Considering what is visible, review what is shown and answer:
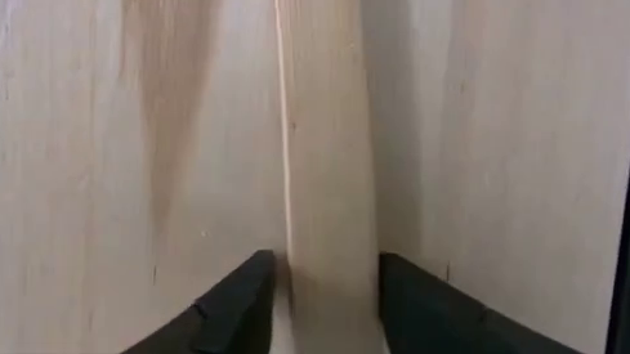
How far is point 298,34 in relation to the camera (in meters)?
0.09

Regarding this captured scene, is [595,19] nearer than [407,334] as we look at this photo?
No

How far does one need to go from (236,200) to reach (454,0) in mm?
71

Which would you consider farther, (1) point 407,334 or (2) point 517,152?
(2) point 517,152

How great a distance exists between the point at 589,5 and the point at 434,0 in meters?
0.04

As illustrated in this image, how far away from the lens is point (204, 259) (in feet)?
0.34

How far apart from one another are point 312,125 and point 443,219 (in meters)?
0.04

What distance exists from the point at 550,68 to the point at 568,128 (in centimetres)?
1.5

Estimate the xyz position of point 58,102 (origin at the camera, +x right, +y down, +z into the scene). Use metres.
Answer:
(-0.061, -0.018, 0.095)

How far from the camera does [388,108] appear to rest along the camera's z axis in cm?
10.7

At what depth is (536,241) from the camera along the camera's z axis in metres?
0.11

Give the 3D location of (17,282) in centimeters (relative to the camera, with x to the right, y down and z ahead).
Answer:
(-7.4, 2.6, 9.7)

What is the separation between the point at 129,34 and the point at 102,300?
65 millimetres

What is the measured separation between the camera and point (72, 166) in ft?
0.32

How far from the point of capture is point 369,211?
92 millimetres

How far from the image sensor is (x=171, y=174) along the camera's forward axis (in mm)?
99

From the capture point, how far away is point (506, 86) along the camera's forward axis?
0.11m

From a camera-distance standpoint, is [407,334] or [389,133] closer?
[407,334]

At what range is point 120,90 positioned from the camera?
3.79 inches

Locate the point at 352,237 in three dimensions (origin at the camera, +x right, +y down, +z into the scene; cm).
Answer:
(0.8, 1.3, 9.1)

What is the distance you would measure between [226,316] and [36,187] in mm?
63
